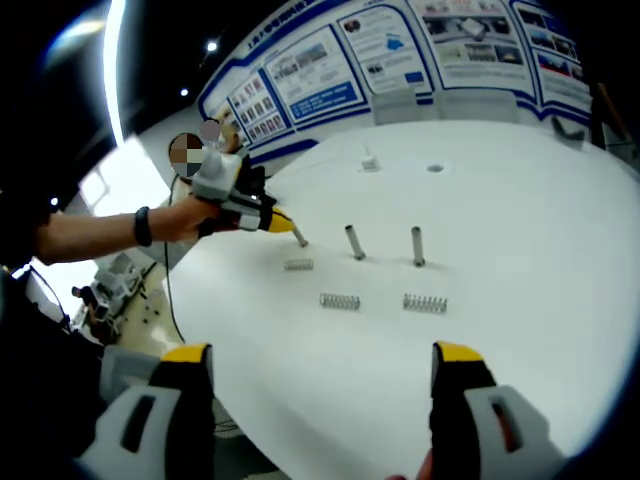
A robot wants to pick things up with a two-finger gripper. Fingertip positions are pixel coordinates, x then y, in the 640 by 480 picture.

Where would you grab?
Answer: [[395, 298], [455, 306]]

